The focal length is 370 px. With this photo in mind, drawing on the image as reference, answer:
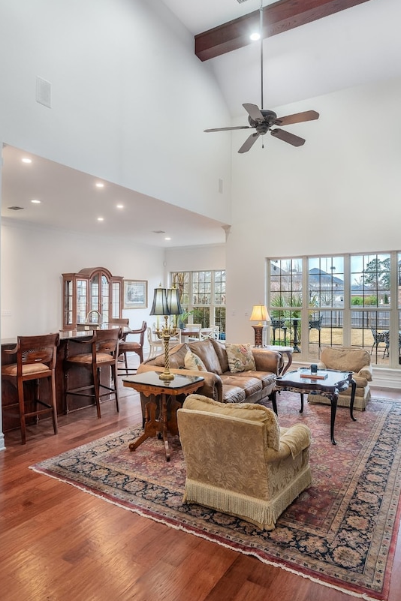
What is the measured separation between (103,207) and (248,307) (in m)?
3.46

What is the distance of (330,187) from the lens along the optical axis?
6909mm

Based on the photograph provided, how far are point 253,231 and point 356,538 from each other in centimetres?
617

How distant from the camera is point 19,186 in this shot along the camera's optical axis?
16.9 feet

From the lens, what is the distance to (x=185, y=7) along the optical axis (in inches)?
234

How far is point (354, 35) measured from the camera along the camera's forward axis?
603cm

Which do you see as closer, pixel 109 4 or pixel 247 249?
pixel 109 4

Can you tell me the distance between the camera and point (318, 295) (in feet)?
23.5

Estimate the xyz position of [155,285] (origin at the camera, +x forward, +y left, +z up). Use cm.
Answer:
(1099, 131, 44)

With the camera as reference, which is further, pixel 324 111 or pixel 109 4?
pixel 324 111

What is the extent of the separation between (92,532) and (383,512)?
1958 mm

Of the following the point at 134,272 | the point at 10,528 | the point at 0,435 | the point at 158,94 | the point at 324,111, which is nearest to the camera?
the point at 10,528

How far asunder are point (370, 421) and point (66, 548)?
12.0 ft

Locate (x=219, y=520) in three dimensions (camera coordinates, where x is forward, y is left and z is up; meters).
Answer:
(2.44, -0.13, -1.46)

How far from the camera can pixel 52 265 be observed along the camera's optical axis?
26.2 ft

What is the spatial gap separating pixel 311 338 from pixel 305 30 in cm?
525

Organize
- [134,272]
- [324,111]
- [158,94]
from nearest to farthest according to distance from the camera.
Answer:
[158,94]
[324,111]
[134,272]

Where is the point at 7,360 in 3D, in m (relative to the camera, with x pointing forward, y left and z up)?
(4.16, 2.14, -0.67)

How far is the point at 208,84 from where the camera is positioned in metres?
7.04

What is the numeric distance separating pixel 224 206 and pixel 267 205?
869mm

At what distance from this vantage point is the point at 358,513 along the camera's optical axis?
252 centimetres

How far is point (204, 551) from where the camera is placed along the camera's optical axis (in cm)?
215

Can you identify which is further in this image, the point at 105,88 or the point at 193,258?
the point at 193,258
